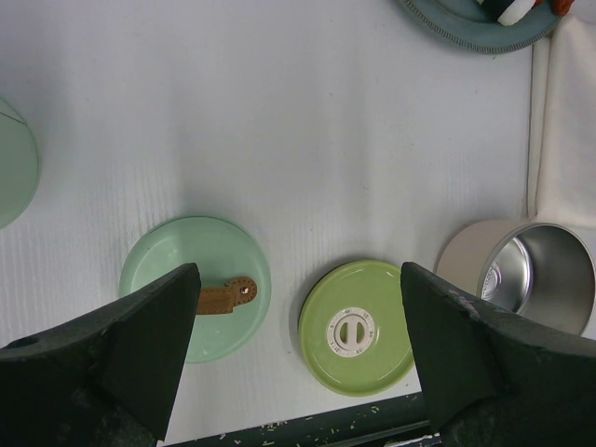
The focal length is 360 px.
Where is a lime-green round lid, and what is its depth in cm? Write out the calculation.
Location: (355, 340)
Endpoints: (344, 265), (363, 395)
Apparent span = sqrt((363 - 344)^2 + (395 - 265)^2) = 131 px
True span ≈ 11.4 cm
Distance from the camera = focal length * true span / apparent span = 360 * 11.4 / 131 = 31.3 cm
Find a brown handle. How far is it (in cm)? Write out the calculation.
Location: (216, 300)
Endpoints: (222, 287), (230, 312)
Apparent span = sqrt((230 - 222)^2 + (312 - 287)^2) = 26 px
True span ≈ 1.8 cm
Distance from the camera = focal length * true span / apparent span = 360 * 1.8 / 26 = 24.9 cm
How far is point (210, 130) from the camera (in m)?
0.27
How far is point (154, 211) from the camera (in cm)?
26.4
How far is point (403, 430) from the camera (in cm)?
34.3
